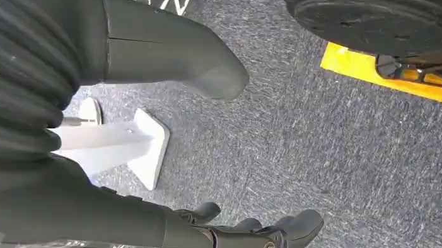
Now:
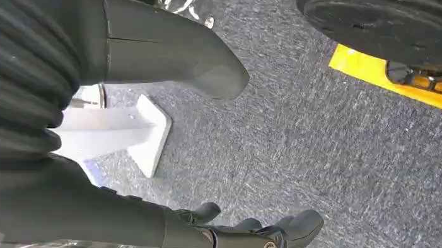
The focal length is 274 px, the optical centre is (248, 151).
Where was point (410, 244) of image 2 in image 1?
[414, 234]
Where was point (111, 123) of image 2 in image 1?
[109, 138]
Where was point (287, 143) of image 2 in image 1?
[286, 144]
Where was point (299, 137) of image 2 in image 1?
[297, 138]
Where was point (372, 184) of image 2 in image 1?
[372, 178]
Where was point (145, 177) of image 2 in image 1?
[147, 190]
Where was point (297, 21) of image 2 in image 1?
[286, 26]
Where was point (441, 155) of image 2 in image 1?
[436, 144]
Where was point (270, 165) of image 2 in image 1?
[271, 167]
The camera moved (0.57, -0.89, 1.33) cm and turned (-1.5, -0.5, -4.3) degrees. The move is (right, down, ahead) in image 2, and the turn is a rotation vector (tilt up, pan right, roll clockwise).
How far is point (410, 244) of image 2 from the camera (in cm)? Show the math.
In image 1: (414, 234)
Lens distortion: small
Without the rotation = (414, 234) rotated by (1.5, 0.5, 4.3) degrees = (409, 239)
Parallax in y = 239 - 244 = -5 px, too small to triangulate
Estimated depth ≈ 63.8 cm
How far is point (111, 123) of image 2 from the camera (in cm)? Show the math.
In image 1: (109, 138)
Lens distortion: small
Without the rotation = (109, 138) rotated by (1.5, 0.5, 4.3) degrees = (113, 121)
Parallax in x = 113 - 111 = 2 px, too small to triangulate
Estimated depth ≈ 116.2 cm
